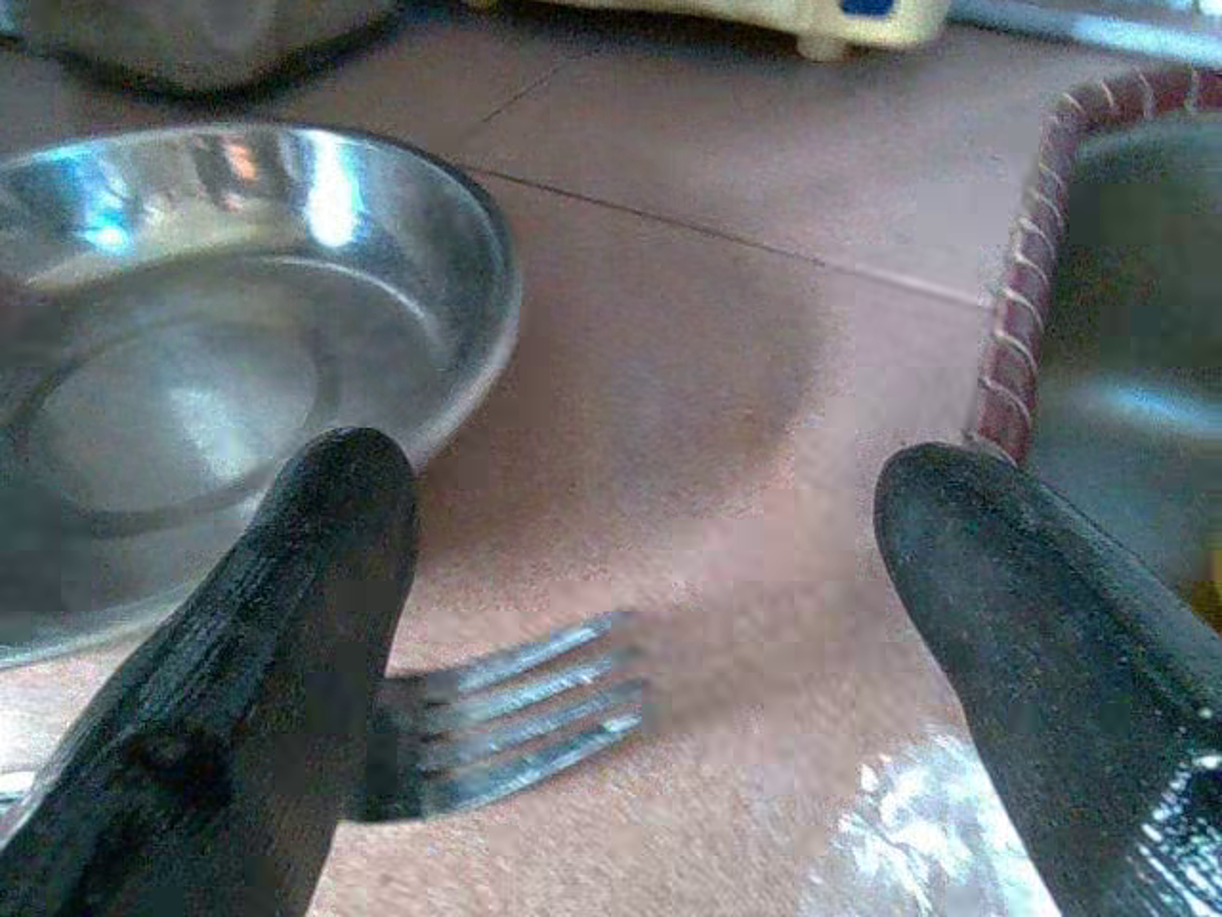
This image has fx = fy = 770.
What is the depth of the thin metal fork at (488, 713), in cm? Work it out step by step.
Real size ≈ 2.4 cm
Opposite edges: (473, 660), (512, 792)
Apparent size = sqrt((512 - 473)^2 + (792 - 660)^2) = 138 px
Distance = focal length * real size / apparent size = 770 * 2.4 / 138 = 13.4 cm
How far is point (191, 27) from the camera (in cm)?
24.7
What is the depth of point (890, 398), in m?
0.180
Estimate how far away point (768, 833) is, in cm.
11.6
